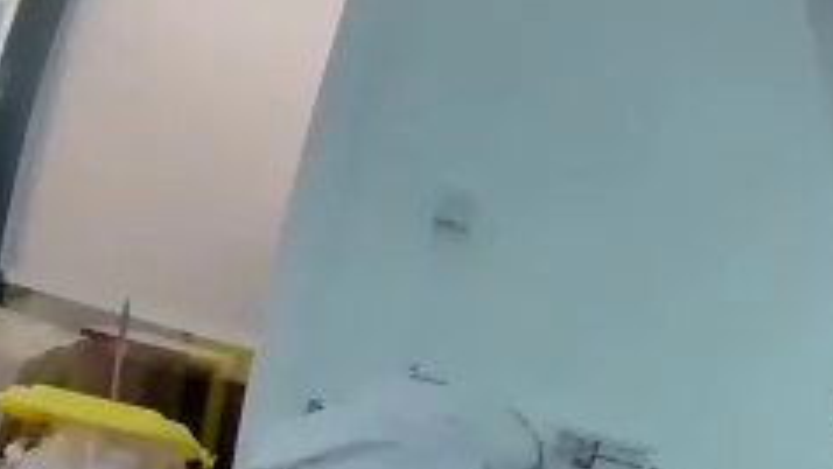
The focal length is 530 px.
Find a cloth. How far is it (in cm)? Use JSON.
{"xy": [411, 435], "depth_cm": 55.0}
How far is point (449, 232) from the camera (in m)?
1.20
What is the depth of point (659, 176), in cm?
126.0
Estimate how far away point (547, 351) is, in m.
1.26
